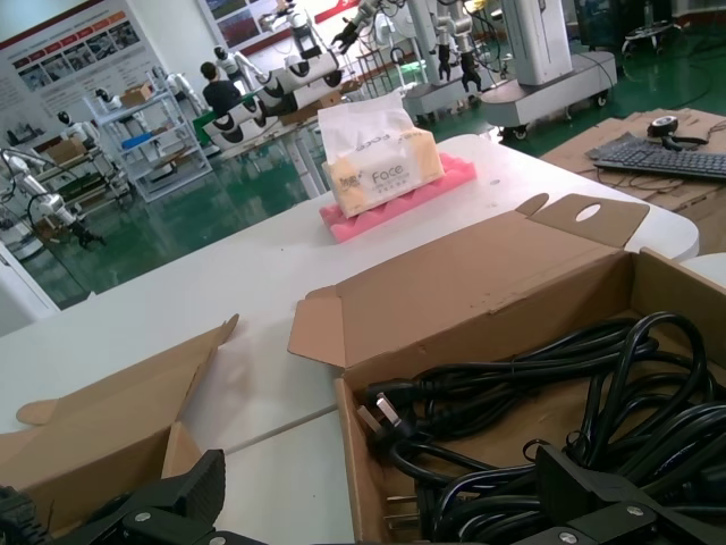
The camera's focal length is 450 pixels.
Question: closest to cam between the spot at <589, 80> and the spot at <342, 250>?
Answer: The spot at <342, 250>.

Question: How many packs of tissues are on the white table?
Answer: There is one pack of tissues on the table.

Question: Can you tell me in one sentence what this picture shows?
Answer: Two open cardboard boxes, one full of black power cables, sit on a white table with a pack of tissues behind them, in a green-floored room with several robot arms in the background.

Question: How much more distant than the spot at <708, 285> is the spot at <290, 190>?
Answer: 3.5 metres.

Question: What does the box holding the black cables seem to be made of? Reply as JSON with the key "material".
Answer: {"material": "cardboard"}

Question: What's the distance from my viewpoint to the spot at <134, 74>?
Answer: 5.6 metres.

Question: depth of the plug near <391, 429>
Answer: 0.3 metres.

